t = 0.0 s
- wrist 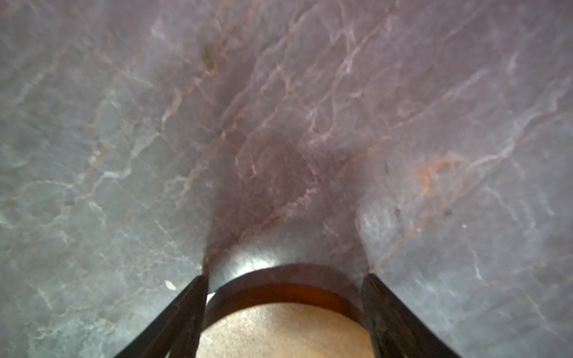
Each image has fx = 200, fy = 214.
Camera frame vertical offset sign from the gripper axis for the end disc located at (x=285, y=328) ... down
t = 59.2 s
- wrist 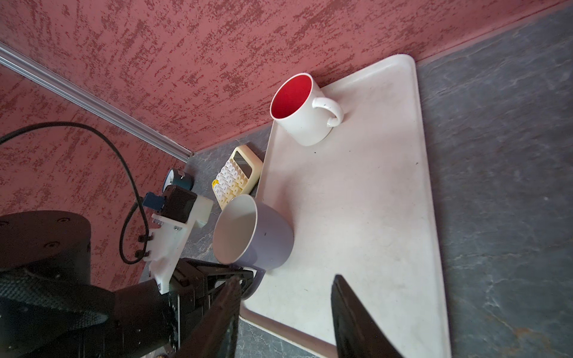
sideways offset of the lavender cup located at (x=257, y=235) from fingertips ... 2.8 cm to the left
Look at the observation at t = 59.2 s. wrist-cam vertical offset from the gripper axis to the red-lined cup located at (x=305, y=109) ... 3.5 cm up
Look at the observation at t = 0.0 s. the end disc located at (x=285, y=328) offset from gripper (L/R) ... 0.2 cm to the right
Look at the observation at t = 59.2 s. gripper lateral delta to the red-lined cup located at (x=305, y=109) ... 3.6 cm to the right
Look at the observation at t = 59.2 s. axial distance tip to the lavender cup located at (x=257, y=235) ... 12.7 cm
